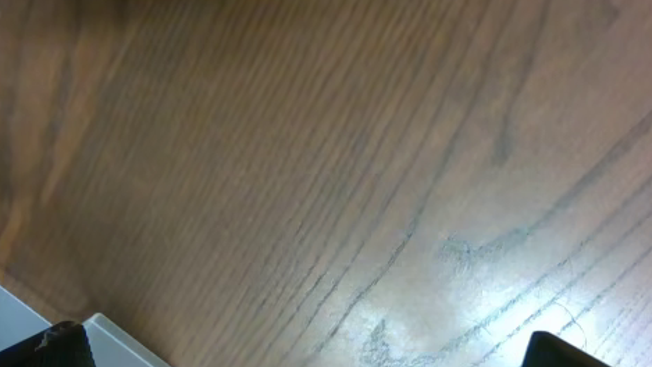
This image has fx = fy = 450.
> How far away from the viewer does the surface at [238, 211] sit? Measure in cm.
22.5
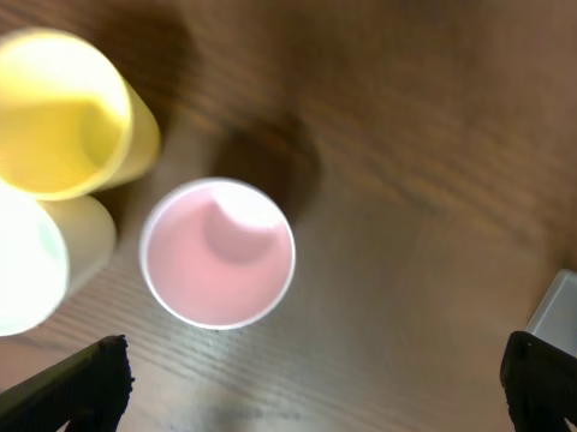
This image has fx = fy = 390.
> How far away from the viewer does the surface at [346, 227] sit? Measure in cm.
28.4
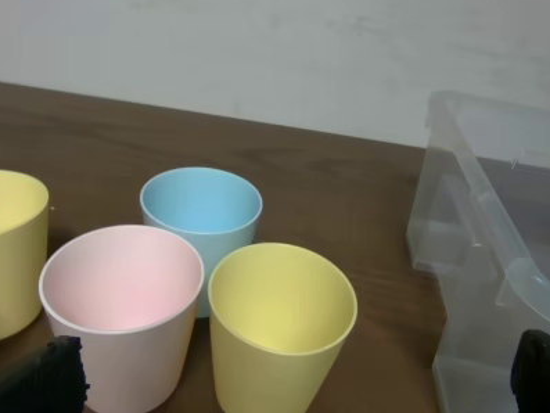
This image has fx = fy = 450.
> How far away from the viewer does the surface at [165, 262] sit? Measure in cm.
25.7
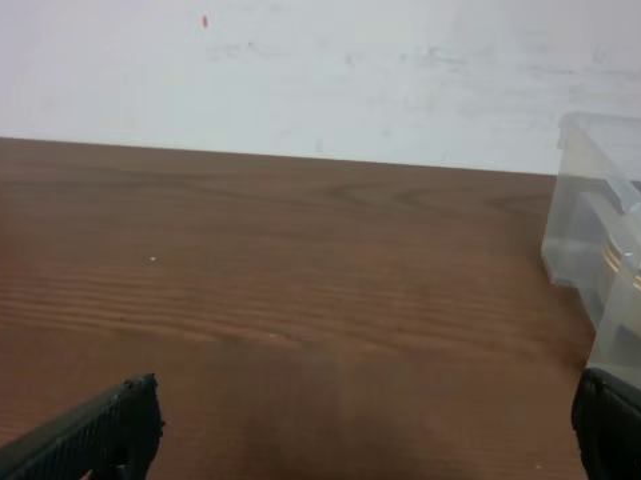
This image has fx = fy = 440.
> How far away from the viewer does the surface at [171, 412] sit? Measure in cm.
27.8
